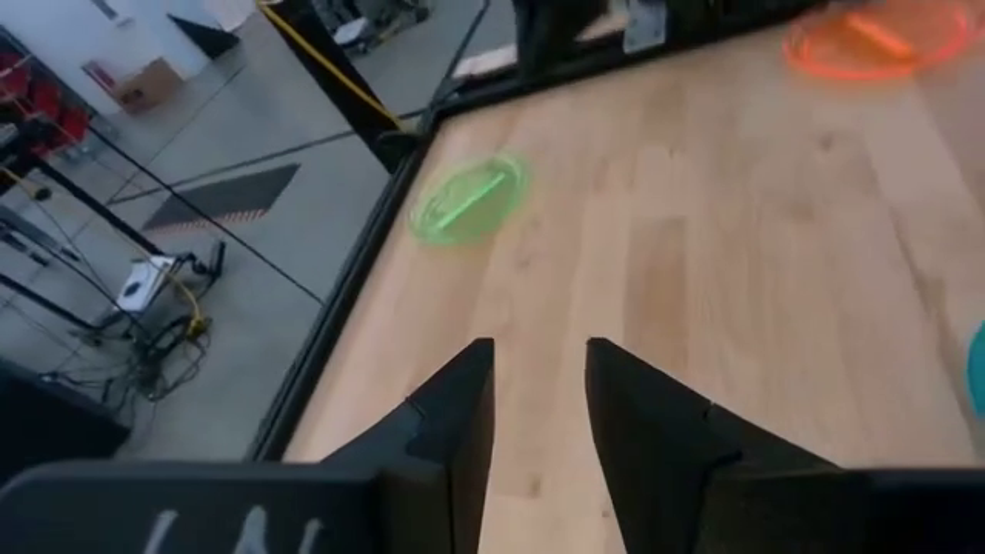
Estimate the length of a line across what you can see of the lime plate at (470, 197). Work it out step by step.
True size ≈ 14.5 cm
Edge pixels: (423, 240), (520, 167)
Size in the image = √((520 - 423)² + (240 - 167)²) = 121 px
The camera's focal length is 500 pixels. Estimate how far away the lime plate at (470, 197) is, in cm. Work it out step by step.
Distance = focal length × true size / size in the image = 500 × 14.5 / 121 = 59.9 cm
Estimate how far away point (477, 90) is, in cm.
74.5
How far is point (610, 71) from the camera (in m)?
0.653
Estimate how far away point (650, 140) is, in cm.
53.0
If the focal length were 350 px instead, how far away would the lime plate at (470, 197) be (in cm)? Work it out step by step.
Distance = focal length × true size / size in the image = 350 × 14.5 / 121 = 41.9 cm
